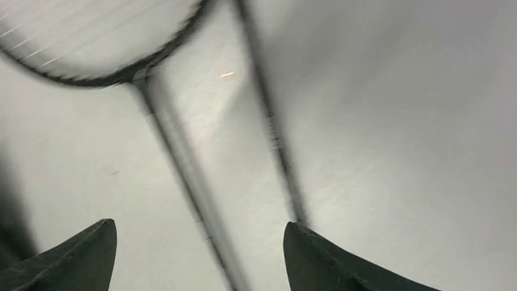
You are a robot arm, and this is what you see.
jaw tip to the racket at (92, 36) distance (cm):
16
